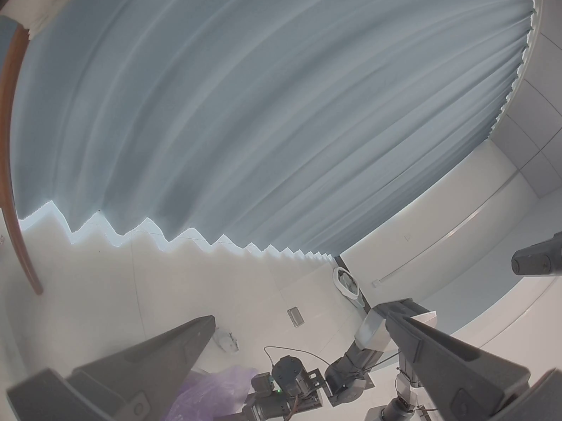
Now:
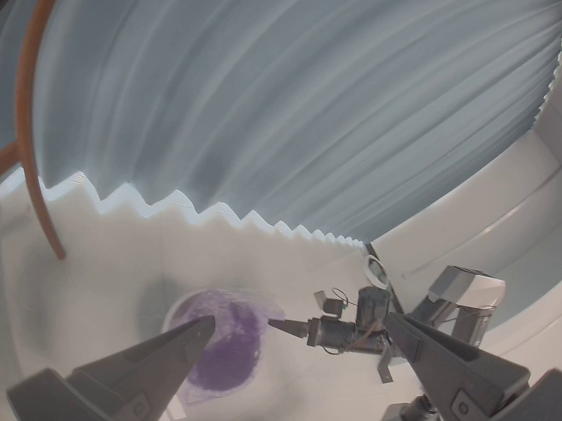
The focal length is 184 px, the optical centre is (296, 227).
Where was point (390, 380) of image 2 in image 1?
[372, 385]
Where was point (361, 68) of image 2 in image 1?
[322, 100]
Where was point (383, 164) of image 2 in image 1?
[345, 184]
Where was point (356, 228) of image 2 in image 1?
[323, 244]
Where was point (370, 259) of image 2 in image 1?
[340, 271]
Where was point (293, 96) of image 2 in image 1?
[258, 130]
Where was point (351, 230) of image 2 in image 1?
[318, 246]
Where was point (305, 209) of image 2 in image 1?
[272, 231]
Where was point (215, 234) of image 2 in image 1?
[186, 259]
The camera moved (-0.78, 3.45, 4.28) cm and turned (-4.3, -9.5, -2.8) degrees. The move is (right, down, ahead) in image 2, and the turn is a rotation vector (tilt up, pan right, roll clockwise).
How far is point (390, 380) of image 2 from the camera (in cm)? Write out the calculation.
In image 1: (372, 385)
Lens distortion: too large to triangulate
Depth ~ 96.4 cm
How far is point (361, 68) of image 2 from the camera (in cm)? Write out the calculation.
In image 1: (322, 100)
Lens distortion: too large to triangulate
Depth ~ 44.2 cm
